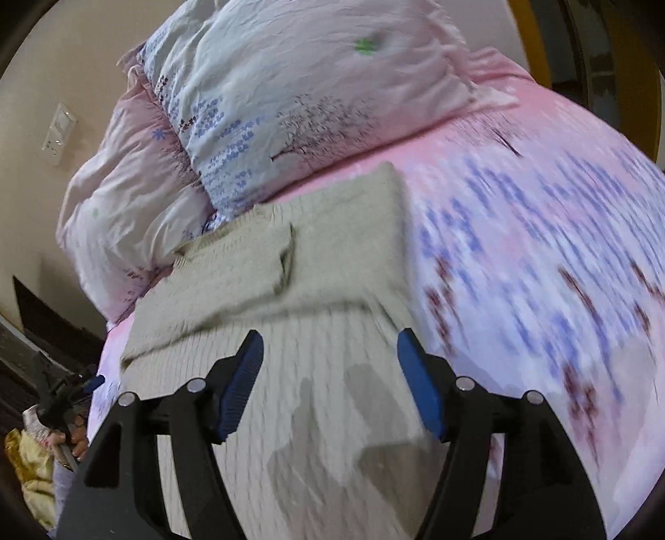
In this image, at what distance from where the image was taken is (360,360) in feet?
0.511

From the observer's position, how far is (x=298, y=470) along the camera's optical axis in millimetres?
129

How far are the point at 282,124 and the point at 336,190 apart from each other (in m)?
0.105

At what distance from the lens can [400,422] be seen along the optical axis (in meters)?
0.121

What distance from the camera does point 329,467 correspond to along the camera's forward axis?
0.404 feet

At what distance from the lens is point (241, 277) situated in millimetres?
276

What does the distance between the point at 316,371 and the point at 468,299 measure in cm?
11.1

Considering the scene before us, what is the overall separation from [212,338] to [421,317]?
0.691ft

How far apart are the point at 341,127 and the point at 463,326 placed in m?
0.242

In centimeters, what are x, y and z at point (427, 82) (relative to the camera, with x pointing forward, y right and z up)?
(22.8, 11.2, 22.1)

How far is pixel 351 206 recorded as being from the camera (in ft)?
0.787

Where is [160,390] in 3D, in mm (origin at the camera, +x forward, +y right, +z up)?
(247, -219, -154)

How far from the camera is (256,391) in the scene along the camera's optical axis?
18.1cm

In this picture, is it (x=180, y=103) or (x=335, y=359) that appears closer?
(x=335, y=359)

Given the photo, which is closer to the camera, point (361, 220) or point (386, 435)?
point (386, 435)

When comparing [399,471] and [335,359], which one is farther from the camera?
[335,359]

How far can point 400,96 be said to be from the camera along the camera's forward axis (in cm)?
23.2
